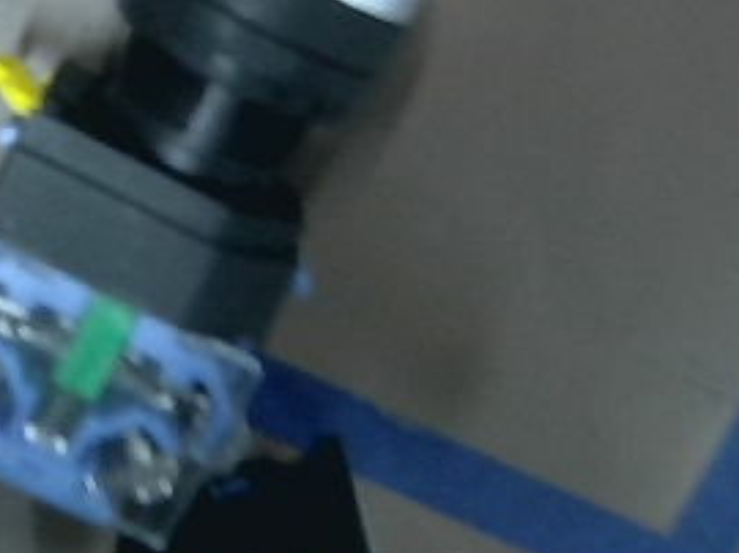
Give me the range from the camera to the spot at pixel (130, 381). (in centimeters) 13.0 centimeters
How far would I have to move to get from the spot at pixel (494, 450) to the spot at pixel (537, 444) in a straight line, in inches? 0.2 inches
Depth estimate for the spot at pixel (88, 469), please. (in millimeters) 132 millimeters
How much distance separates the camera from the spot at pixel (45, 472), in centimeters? 13.2 centimeters
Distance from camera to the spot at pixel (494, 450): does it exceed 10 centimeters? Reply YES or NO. YES
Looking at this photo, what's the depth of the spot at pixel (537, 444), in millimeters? 170 millimeters
